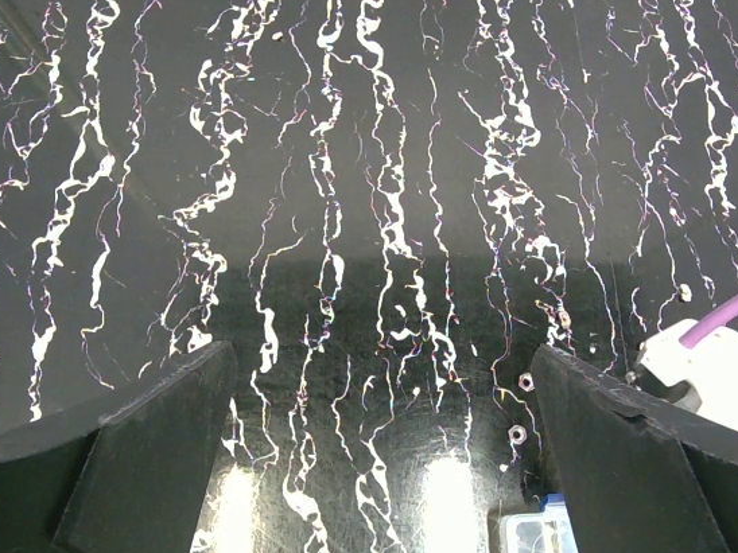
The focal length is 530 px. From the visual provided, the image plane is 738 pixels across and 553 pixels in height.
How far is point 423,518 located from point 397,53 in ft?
1.40

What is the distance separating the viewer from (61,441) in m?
0.08

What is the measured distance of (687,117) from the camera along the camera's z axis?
51.5 cm

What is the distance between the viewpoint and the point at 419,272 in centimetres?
45.2

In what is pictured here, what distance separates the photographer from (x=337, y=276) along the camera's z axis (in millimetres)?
448

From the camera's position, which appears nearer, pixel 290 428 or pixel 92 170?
pixel 290 428

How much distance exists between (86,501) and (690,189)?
55.1cm

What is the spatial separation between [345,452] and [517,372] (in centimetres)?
15.4

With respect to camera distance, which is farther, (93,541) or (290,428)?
(290,428)

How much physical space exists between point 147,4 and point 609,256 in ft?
1.66

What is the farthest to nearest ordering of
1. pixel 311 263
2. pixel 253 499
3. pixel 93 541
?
pixel 311 263, pixel 253 499, pixel 93 541

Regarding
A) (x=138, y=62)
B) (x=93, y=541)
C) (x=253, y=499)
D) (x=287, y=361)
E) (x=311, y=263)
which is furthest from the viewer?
(x=138, y=62)

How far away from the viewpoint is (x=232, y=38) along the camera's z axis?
1.716ft

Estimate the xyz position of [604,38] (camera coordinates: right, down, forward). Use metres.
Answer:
(0.246, -0.249, 0.542)

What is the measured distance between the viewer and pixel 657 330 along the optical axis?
443mm

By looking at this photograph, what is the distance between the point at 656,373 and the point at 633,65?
417mm

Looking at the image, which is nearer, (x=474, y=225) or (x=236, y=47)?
(x=474, y=225)

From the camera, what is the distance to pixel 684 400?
0.780ft

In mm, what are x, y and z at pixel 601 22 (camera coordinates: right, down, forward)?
(246, -269, 549)

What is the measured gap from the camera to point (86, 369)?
0.42 meters

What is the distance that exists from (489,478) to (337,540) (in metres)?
0.12

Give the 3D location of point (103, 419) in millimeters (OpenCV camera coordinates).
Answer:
(-46, 25, 92)

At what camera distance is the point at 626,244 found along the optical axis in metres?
0.47
